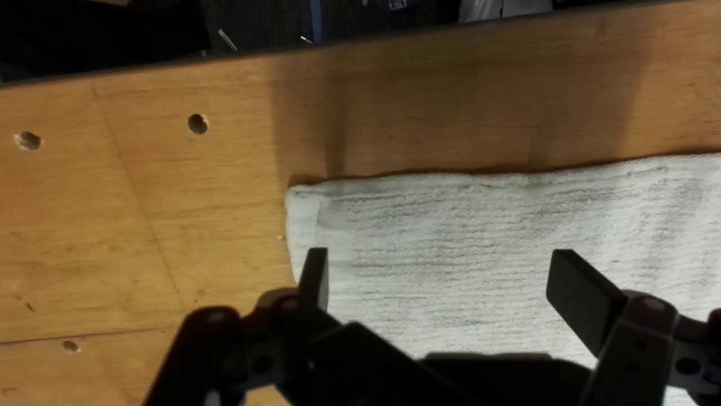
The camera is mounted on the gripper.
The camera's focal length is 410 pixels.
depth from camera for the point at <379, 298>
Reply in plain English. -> In camera coordinates, the point at <379, 298> has a depth of 9.4in.
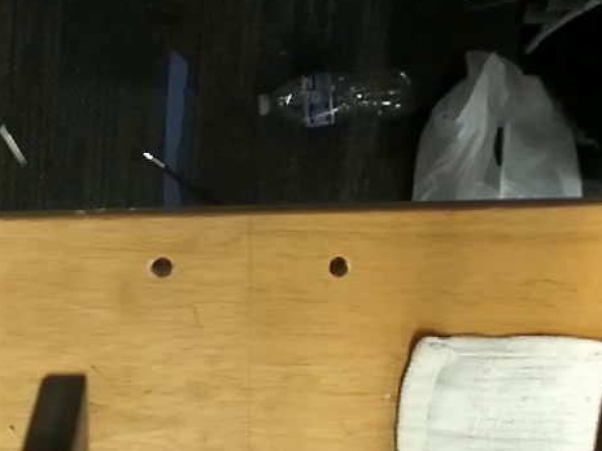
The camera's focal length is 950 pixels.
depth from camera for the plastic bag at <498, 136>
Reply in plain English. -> In camera coordinates, the plastic bag at <498, 136> has a depth of 49.5in.
